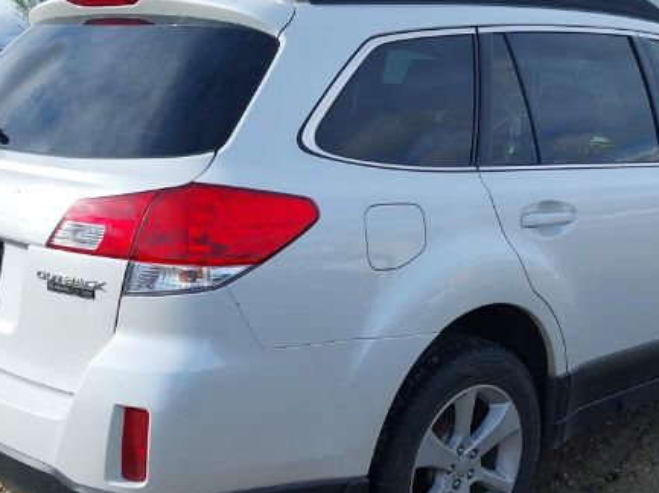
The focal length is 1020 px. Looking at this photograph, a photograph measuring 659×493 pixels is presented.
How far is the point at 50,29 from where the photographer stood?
10.7ft

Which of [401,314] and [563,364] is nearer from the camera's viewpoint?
[401,314]

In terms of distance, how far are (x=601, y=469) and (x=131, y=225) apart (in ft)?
7.86

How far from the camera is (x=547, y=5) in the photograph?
11.8 ft

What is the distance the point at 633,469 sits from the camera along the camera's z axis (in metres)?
3.99

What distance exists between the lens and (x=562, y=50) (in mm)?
3540

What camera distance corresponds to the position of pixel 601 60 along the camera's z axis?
3.69 meters

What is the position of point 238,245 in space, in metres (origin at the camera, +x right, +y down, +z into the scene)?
(-0.22, 0.00, 2.42)

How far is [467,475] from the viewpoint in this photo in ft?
10.1

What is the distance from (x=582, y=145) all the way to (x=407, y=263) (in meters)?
1.06

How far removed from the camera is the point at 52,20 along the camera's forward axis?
10.8 feet

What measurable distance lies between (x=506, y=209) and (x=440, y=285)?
0.40 metres

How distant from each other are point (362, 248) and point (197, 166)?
18.8 inches

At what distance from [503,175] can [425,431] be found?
0.82 meters

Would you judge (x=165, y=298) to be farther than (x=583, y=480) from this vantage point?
No

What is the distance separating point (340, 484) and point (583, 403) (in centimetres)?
118

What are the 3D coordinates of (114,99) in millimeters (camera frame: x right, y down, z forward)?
(-577, -394, 2766)

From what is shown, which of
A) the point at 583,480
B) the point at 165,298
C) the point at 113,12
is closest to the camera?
the point at 165,298

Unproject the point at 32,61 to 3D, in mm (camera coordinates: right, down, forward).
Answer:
(-915, -569, 3179)

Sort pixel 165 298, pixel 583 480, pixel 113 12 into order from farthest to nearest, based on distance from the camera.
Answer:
pixel 583 480
pixel 113 12
pixel 165 298

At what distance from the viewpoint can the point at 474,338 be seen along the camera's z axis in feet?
9.94

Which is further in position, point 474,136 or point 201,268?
point 474,136

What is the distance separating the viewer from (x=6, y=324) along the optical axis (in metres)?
2.71
